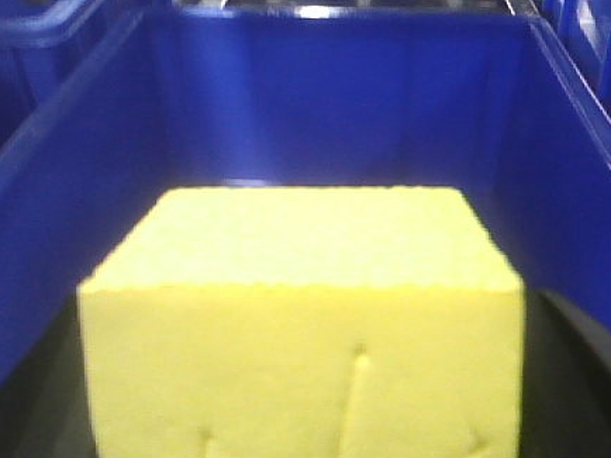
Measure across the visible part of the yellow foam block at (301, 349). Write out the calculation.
Real size ≈ 5.3 cm
Opposite edges: (85, 349), (521, 349)
Apparent size = 521 - 85 = 436 px
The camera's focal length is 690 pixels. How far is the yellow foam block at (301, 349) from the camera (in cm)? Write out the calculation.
Depth = focal length · real size / apparent size = 690 · 5.3 / 436 = 8.4 cm
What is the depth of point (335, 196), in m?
0.104
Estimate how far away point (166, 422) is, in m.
0.086
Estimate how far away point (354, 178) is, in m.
0.674
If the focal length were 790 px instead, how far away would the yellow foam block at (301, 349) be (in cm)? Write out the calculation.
Depth = focal length · real size / apparent size = 790 · 5.3 / 436 = 9.6 cm
